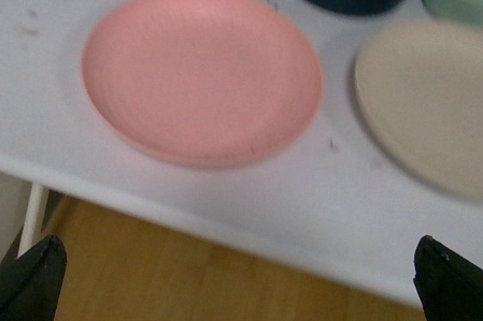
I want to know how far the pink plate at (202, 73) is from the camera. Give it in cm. approximately 43.2 cm
